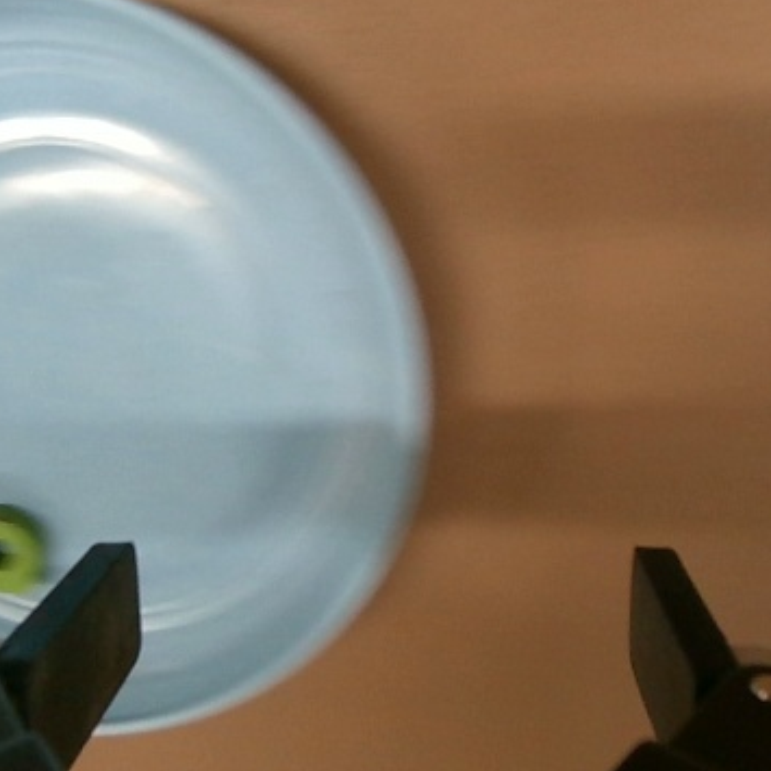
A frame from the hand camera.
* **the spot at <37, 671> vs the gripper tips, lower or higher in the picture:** Lower.
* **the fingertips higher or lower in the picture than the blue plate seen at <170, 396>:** Lower.
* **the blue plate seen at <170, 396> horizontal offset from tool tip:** 6.2 centimetres left.
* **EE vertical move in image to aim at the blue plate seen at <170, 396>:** Up.
